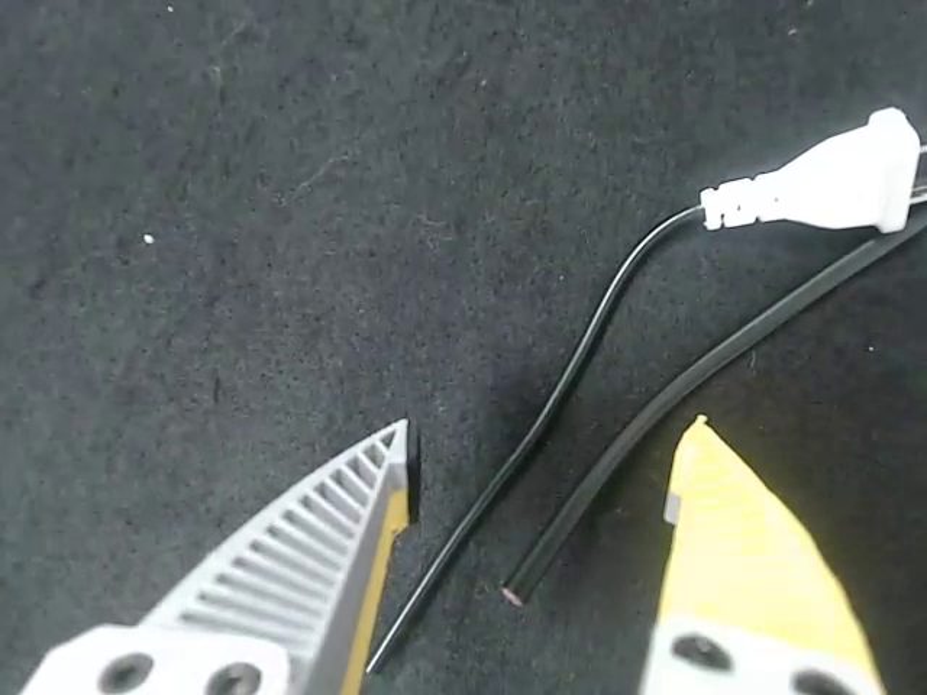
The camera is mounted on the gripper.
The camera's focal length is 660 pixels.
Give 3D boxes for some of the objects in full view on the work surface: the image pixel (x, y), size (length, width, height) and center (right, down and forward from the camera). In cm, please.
- white power plug: [865, 175]; [3.8, 2.2, 2.0]; [7.3, -3.1, 14.1] cm

